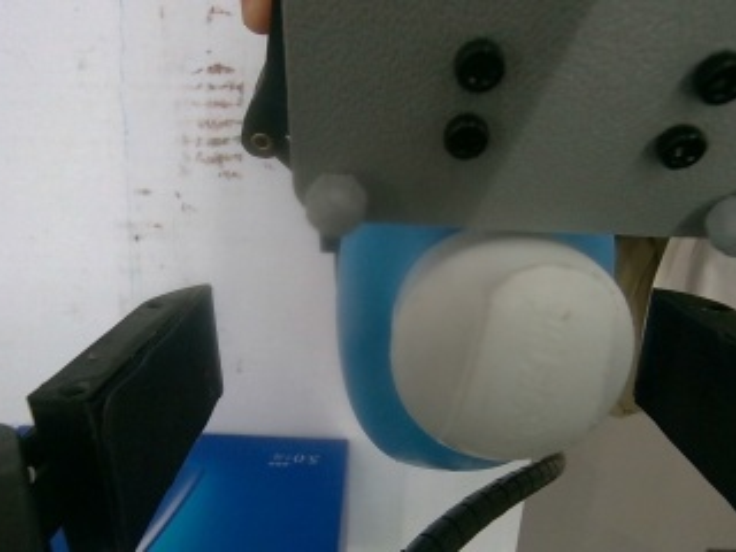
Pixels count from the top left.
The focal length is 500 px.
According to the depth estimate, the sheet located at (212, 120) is 32.6 cm from the camera.
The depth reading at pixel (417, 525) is 38.7 cm.
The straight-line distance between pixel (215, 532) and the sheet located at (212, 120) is 24.8 cm.
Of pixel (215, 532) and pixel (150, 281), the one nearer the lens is pixel (215, 532).
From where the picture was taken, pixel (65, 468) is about 6.3 cm away.
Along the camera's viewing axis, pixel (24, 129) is 32.9 cm out.
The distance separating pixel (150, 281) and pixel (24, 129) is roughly 12.6 cm.
